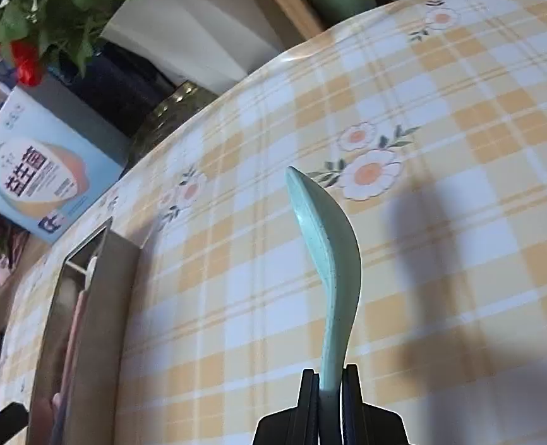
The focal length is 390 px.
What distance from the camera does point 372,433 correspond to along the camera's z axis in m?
0.079

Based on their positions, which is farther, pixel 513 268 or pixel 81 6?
pixel 81 6

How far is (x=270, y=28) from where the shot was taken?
38.0 cm

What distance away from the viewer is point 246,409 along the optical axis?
0.180 metres

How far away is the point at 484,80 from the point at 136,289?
303 millimetres

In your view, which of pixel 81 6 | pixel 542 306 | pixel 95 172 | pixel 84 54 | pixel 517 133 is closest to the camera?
pixel 542 306

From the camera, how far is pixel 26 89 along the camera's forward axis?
465mm

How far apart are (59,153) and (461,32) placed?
1.842ft

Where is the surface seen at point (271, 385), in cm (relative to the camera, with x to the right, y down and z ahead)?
(-0.2, 7.9, 17.9)

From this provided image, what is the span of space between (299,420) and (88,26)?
1.188ft

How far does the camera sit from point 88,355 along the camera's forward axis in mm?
247

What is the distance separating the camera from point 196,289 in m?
0.259

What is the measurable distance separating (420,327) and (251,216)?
0.478ft

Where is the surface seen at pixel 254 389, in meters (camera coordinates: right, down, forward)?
(-0.011, 0.083, 0.183)

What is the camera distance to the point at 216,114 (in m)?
0.391

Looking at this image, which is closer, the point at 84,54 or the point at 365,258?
the point at 365,258

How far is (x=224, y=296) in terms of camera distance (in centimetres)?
23.7

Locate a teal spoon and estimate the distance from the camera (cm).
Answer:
(335, 262), 12.1 cm
